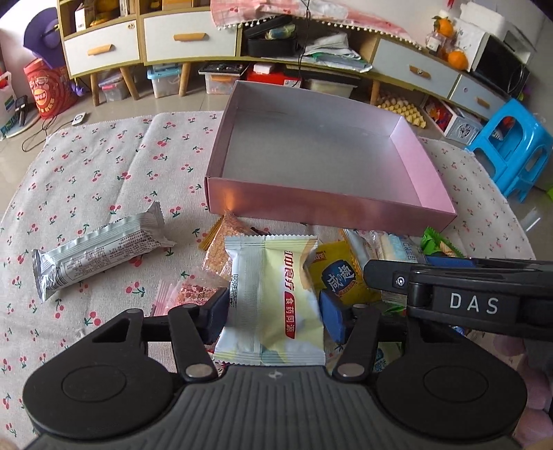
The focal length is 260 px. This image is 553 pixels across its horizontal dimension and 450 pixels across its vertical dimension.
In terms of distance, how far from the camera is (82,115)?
0.820 m

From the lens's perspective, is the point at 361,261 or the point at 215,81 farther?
the point at 215,81

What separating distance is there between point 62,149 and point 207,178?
27.0 centimetres

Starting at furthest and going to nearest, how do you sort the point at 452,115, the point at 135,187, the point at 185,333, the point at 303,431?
the point at 452,115 > the point at 135,187 > the point at 185,333 > the point at 303,431

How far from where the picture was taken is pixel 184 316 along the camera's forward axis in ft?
0.297

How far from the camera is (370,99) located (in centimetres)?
109.4

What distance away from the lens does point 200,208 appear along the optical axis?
0.756 ft

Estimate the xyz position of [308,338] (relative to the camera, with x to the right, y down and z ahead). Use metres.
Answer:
(0.019, 0.055, 0.130)

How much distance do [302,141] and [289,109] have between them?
0.062 metres

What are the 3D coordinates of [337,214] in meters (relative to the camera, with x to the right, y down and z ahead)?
(0.056, -0.018, 0.223)

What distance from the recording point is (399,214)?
0.220 m

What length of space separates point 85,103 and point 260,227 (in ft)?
4.294

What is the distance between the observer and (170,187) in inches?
9.50

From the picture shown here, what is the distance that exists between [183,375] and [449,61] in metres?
1.388

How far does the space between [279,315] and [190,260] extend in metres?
0.098

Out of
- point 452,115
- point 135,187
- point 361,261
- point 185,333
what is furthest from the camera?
point 452,115

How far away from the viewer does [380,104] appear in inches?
41.58

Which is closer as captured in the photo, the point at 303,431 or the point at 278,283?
the point at 303,431

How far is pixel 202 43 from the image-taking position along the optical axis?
735mm

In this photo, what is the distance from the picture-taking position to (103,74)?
0.790 m

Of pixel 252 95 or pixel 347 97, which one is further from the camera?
pixel 347 97

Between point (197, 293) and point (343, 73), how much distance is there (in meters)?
1.058

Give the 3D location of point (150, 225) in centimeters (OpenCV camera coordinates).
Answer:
(-10.0, -0.8, 19.1)
